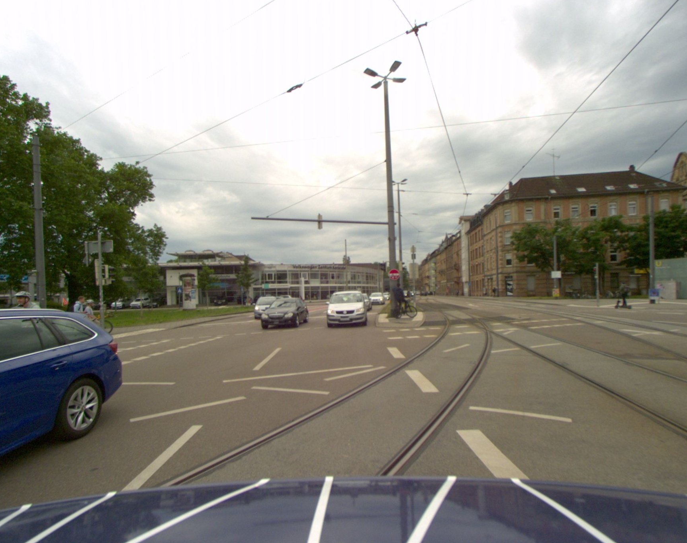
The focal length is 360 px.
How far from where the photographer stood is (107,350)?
4591 millimetres

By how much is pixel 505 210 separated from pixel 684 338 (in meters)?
51.9

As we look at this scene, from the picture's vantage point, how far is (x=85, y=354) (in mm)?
4139

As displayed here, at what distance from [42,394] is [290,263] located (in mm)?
65647

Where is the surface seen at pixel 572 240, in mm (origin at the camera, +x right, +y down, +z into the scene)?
(28354, -3694, 46721)

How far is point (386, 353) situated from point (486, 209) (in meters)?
66.7

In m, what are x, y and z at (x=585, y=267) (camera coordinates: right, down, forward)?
(32.60, -0.29, 50.74)

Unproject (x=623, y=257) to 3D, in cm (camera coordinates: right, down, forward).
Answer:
(4186, -184, 5653)

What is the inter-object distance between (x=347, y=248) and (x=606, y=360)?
2647 inches

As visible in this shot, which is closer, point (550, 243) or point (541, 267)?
point (550, 243)

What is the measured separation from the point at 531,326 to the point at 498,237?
1941 inches

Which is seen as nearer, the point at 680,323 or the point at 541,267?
the point at 680,323

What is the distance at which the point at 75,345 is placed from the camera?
4110mm

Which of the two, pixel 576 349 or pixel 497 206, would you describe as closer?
pixel 576 349

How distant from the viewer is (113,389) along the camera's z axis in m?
4.39

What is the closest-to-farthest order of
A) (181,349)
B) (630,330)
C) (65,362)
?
(65,362), (181,349), (630,330)

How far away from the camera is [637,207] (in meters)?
56.8

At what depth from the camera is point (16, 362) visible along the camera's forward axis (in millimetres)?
3595

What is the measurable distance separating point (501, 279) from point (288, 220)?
4832 centimetres

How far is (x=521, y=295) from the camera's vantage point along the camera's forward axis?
189 ft

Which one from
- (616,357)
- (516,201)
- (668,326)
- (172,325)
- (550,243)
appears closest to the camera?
(616,357)

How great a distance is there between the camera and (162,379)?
23.2ft

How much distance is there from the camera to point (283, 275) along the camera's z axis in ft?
257
